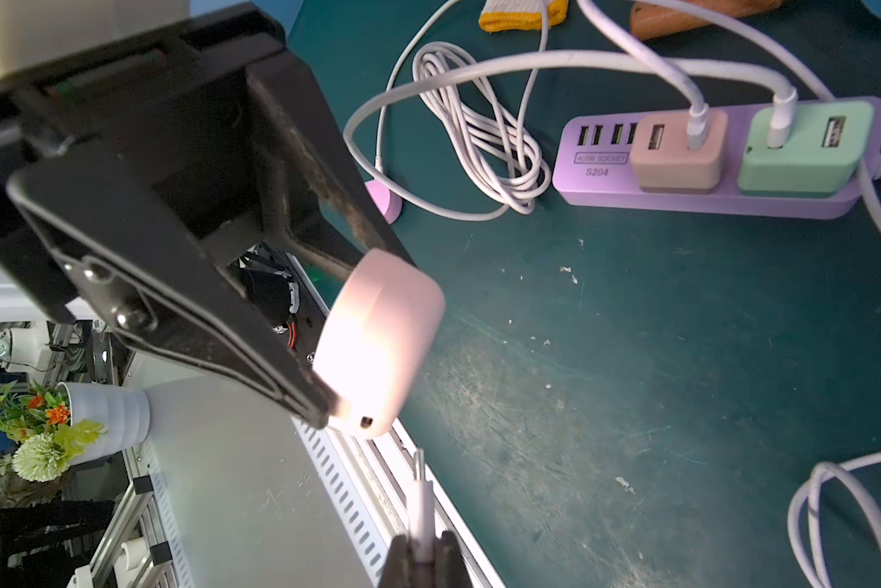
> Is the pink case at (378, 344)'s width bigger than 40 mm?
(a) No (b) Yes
(a)
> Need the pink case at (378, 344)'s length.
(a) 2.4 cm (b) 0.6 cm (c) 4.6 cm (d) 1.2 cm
(c)
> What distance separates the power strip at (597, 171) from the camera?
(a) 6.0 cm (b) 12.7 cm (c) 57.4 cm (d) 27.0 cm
(d)
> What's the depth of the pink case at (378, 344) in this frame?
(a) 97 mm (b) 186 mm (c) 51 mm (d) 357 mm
(a)
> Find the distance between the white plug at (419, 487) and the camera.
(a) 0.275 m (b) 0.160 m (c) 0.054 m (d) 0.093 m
(d)
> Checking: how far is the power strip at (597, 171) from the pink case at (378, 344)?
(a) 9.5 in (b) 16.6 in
(a)
